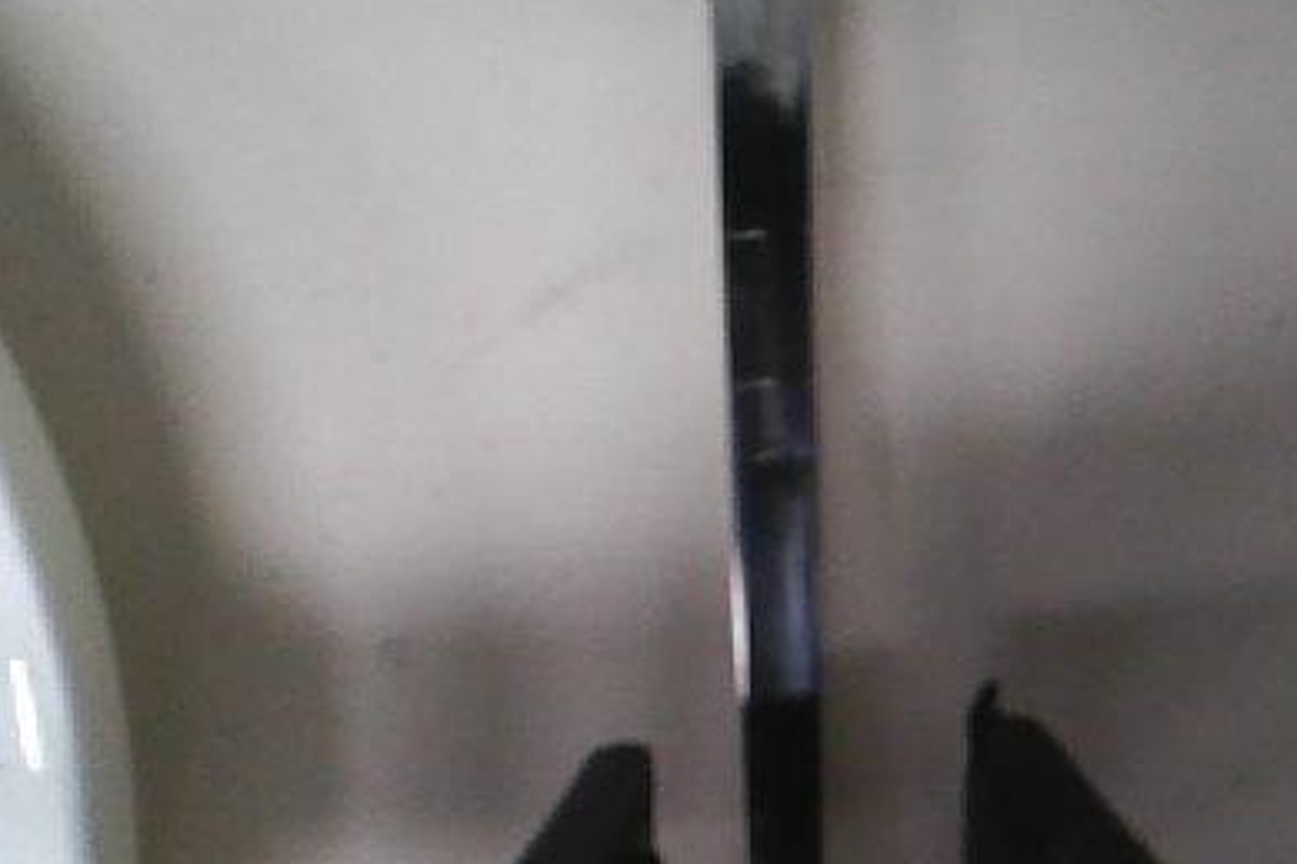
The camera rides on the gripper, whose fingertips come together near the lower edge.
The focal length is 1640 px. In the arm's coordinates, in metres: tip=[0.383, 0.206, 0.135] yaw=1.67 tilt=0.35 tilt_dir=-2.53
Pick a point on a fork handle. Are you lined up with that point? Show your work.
Fork handle: pixel (771, 448)
Going straight down, the gripper lands at: (858, 795)
Offset right in the image: about -0.005 m
Offset up in the image: about 0.028 m
Image right, in the arm's axes = (cos(yaw), sin(yaw)) = (cos(1.67), sin(1.67)) = (-0.099, 0.995)
Image up, in the arm's axes = (-sin(yaw), cos(yaw)) = (-0.995, -0.099)
Move = offset right * image right + offset up * image up = -0.005 * (-0.099, 0.995) + 0.028 * (-0.995, -0.099) = (-0.027, -0.008) m
Target = tip + move = (0.383, 0.206) + (-0.027, -0.008) = (0.356, 0.198) m
Length of the move = sqrt((-0.027)^2 + (-0.008)^2) = 0.028 m
Lined up (within 0.02 m)? 0.028 >= 0.02, so no
